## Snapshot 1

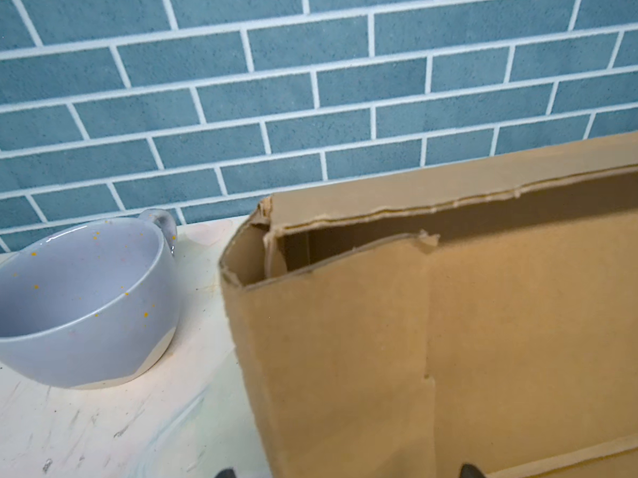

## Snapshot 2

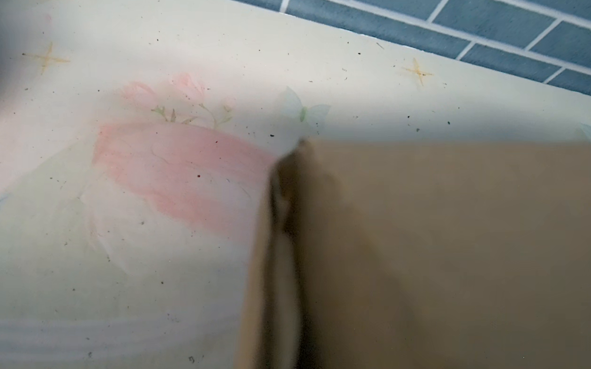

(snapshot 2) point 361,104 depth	31 centimetres
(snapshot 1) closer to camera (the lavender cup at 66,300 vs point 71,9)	The lavender cup at 66,300
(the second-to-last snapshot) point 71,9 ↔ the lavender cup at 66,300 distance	25 centimetres
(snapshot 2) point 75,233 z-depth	16 centimetres
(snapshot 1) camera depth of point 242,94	41 centimetres
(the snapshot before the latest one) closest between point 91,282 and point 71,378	Point 71,378
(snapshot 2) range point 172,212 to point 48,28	18 centimetres
